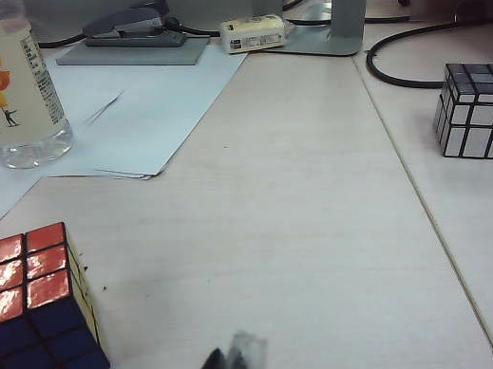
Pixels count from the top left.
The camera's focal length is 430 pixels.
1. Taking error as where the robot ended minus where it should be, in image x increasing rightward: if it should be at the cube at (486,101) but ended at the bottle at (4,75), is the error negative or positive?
Negative.
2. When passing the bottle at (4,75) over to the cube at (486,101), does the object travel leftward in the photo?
No.
